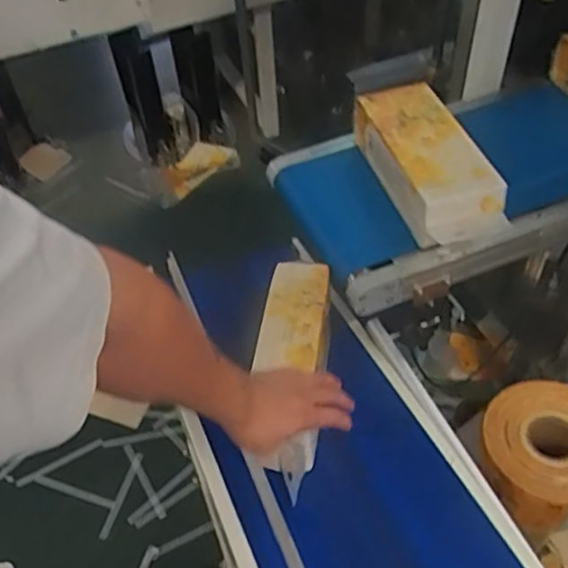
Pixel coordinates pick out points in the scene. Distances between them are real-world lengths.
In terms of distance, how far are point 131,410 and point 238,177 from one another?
104.7 centimetres

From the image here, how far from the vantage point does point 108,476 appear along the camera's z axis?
59.99 inches

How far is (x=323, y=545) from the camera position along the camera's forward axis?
2.654 ft

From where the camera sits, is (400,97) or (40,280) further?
(400,97)

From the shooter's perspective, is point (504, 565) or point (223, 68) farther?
point (223, 68)

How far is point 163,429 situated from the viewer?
1587 millimetres

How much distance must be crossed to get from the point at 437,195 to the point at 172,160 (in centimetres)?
158.4

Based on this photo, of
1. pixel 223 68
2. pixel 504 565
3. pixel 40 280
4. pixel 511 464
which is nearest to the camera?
pixel 40 280

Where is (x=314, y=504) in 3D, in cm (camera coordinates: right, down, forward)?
(4.2, 30.8, 83.4)

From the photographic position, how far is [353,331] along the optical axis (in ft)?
3.61

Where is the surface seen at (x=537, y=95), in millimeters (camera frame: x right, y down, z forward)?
(516, -372, 1350)

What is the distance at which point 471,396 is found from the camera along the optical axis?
5.294 ft

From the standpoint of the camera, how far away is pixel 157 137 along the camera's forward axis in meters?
2.31

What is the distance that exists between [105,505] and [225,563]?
36.9cm

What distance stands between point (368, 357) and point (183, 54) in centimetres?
166.2

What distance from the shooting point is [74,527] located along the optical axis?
4.668 ft

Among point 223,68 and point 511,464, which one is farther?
point 223,68

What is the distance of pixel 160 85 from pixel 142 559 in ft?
5.33

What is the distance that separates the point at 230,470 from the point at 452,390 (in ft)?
3.06

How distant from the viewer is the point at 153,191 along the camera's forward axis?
89.99 inches

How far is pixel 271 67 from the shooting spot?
7.106ft

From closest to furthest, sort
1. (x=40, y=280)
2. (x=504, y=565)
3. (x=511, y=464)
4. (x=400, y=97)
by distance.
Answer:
(x=40, y=280) < (x=504, y=565) < (x=511, y=464) < (x=400, y=97)

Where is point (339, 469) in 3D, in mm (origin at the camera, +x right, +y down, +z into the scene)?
(79, 268, 866)
